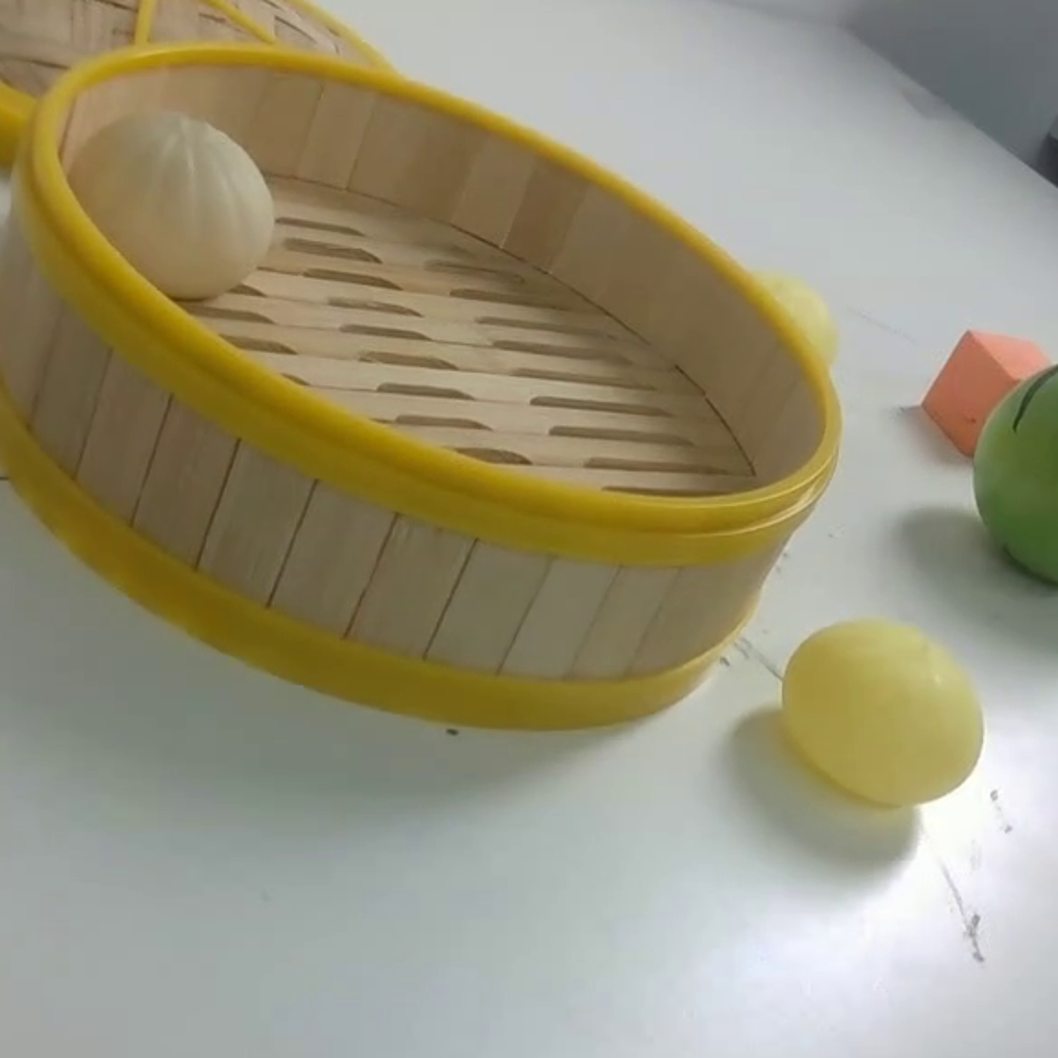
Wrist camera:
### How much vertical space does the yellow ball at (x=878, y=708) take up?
0.036 metres.

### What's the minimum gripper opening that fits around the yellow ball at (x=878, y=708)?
0.054 metres.

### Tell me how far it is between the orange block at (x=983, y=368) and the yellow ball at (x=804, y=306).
0.087 metres.

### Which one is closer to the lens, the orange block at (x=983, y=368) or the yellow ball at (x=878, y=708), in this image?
The yellow ball.

